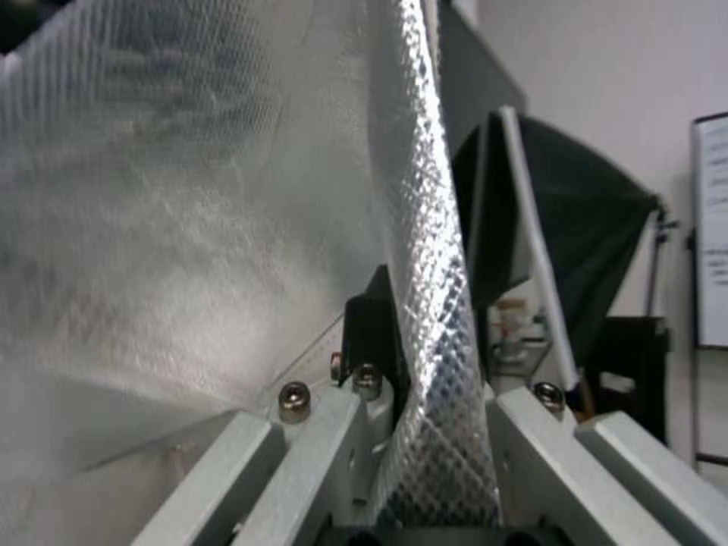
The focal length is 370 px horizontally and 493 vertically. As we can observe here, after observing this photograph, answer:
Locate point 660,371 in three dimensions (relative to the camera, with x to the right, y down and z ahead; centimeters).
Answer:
(173.2, 43.8, 215.2)

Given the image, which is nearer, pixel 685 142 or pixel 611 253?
pixel 611 253

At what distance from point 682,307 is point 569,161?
154.2cm

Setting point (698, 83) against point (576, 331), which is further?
point (698, 83)

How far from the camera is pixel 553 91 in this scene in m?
2.409

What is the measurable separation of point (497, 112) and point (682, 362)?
1.881 m

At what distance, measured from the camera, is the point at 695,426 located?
6.747 ft

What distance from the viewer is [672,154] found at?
205.8cm

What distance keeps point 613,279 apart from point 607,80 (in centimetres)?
161.2

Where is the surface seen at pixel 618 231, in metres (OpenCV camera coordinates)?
(0.768, -0.094, 1.113)

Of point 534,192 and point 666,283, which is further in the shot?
point 666,283

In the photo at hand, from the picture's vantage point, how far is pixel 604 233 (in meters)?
1.116

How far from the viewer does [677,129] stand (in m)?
2.039

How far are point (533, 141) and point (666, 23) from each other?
5.409 ft

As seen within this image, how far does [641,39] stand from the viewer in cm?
211.9

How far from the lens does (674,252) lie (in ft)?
6.722

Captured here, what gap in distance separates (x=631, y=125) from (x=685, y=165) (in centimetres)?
31.9

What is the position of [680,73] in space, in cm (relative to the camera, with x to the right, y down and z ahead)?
(173.7, -82.7, 202.1)

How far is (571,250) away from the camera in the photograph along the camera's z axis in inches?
44.09

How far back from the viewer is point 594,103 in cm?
227.1

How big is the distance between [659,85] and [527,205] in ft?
5.517
